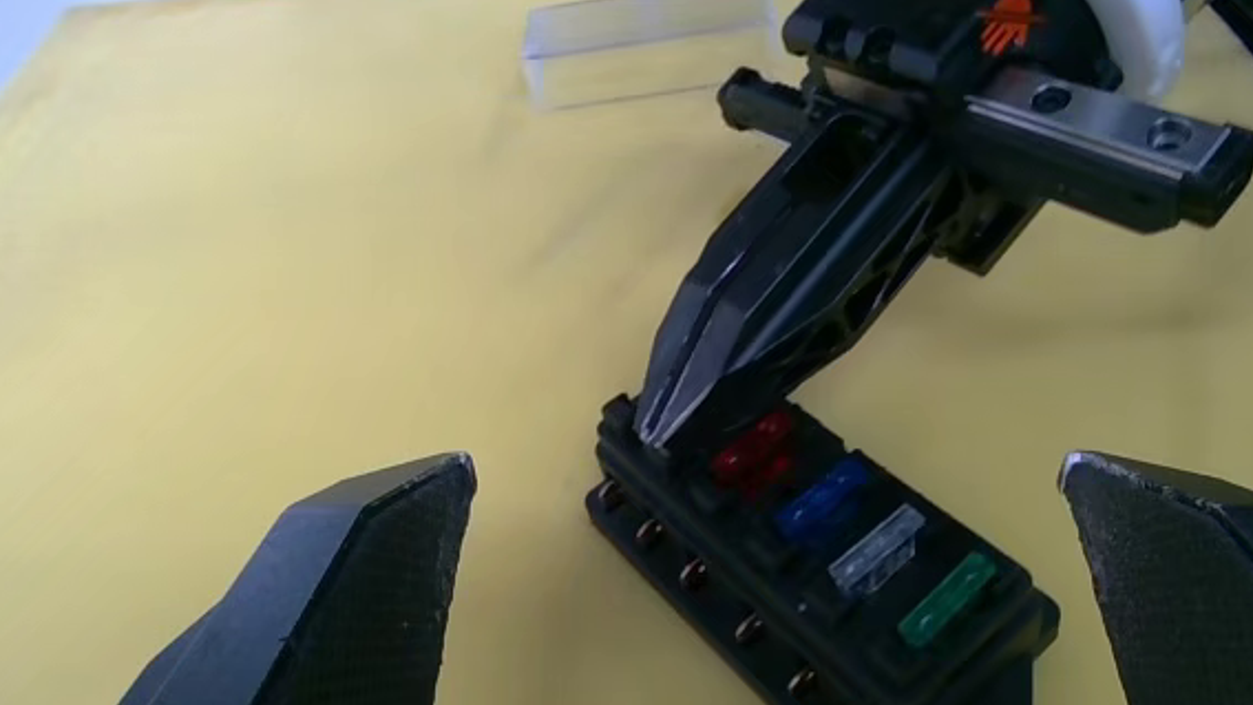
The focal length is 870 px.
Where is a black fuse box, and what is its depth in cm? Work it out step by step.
Pixel: (885, 628)
Edge pixels: (731, 663), (910, 489)
Span in pixels = √((910 − 731)² + (663 − 489)²) = 250 px
True span ≈ 4.7 cm
Depth = focal length × true span ÷ span in pixels = 870 × 4.7 ÷ 250 = 16.4 cm
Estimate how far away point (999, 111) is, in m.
0.15
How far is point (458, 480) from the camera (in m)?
0.10
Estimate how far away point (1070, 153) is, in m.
0.14
